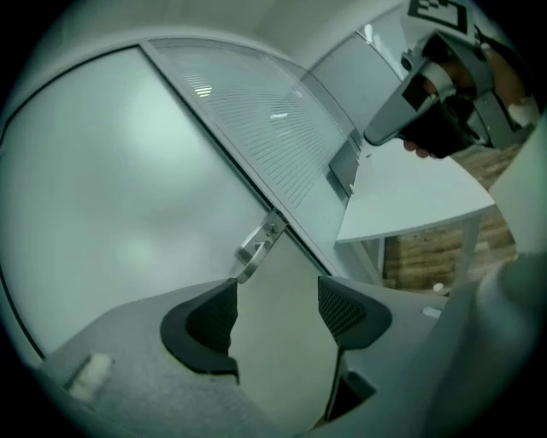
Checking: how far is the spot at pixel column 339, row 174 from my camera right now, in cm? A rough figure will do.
65 centimeters

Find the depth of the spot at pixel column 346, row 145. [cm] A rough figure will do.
89 centimeters

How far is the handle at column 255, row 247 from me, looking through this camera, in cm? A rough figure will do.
32 centimeters

